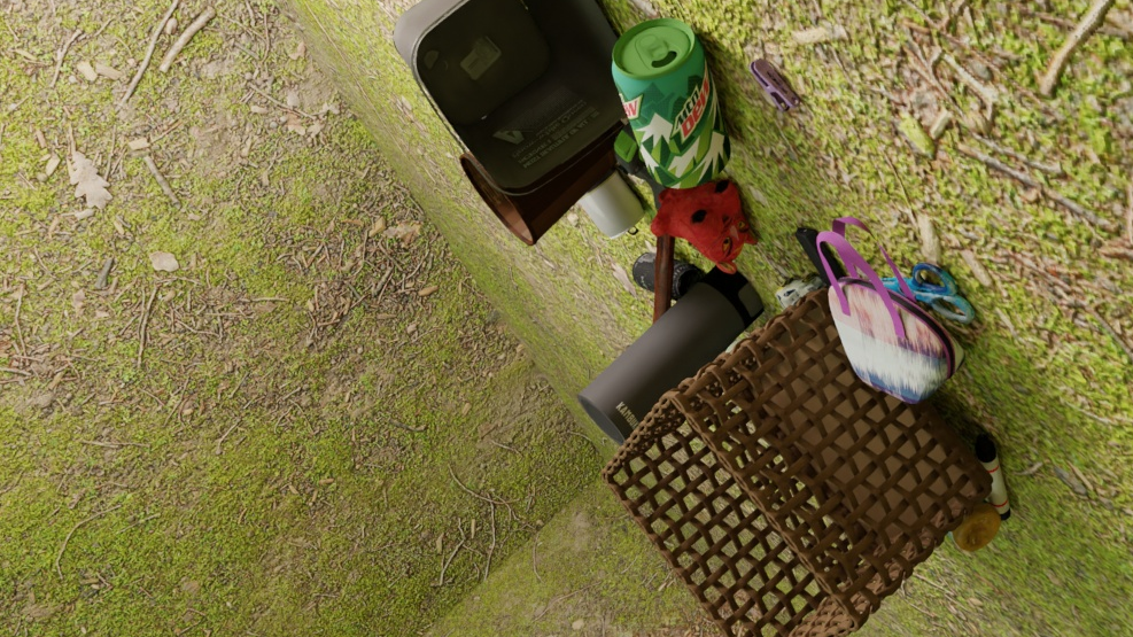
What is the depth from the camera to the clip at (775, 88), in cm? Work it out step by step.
Opposite edges: (754, 60), (793, 108)
Real size parallel to the image plane ≈ 5.0 cm
Apparent size = sqrt((793 - 754)^2 + (108 - 60)^2) = 62 px
Focal length ≈ 1050 px
Distance from the camera = focal length * real size / apparent size = 1050 * 5.0 / 62 = 84.7 cm
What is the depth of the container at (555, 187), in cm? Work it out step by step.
Opposite edges: (459, 159), (622, 126)
Real size parallel to the image plane ≈ 19.3 cm
Apparent size = sqrt((622 - 459)^2 + (159 - 126)^2) = 166 px
Distance from the camera = focal length * real size / apparent size = 1050 * 19.3 / 166 = 122.1 cm
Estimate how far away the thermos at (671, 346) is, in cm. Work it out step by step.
Opposite edges: (596, 424), (748, 280)
Real size parallel to the image plane ≈ 25.0 cm
Apparent size = sqrt((748 - 596)^2 + (424 - 280)^2) = 209 px
Distance from the camera = focal length * real size / apparent size = 1050 * 25.0 / 209 = 125.6 cm
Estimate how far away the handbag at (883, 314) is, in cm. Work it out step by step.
Opposite edges: (817, 234), (937, 390)
Real size parallel to the image plane ≈ 16.8 cm
Apparent size = sqrt((937 - 817)^2 + (390 - 234)^2) = 197 px
Distance from the camera = focal length * real size / apparent size = 1050 * 16.8 / 197 = 89.5 cm
